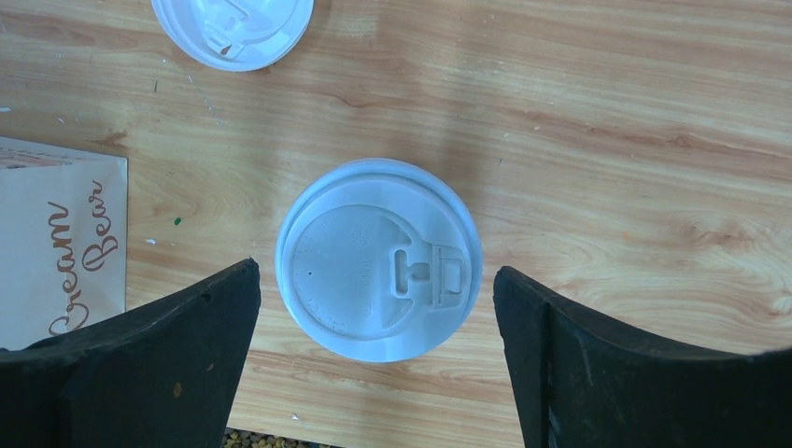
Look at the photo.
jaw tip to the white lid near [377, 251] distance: 1.5 centimetres
